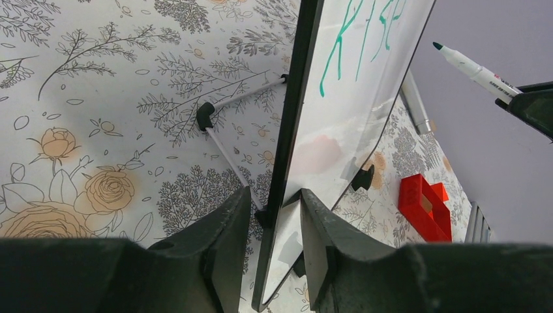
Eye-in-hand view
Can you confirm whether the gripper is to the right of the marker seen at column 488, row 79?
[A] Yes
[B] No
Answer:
[B] No
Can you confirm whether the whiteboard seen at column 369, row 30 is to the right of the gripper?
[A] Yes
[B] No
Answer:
[A] Yes
